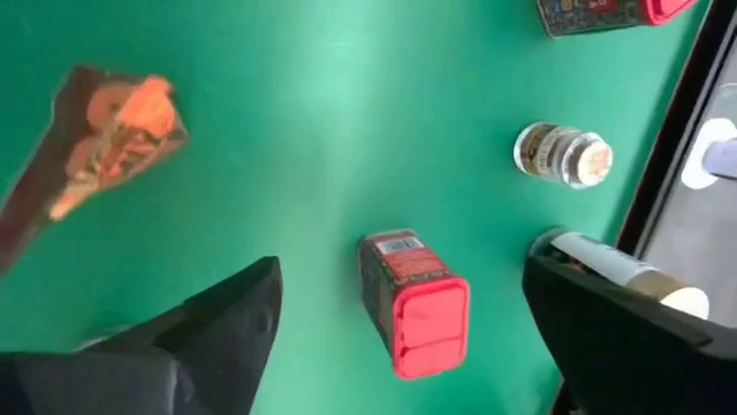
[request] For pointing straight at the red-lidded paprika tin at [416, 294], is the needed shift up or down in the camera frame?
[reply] Down
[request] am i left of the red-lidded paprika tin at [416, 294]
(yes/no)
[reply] Yes
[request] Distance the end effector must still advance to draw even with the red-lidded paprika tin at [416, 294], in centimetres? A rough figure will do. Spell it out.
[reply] Nine centimetres
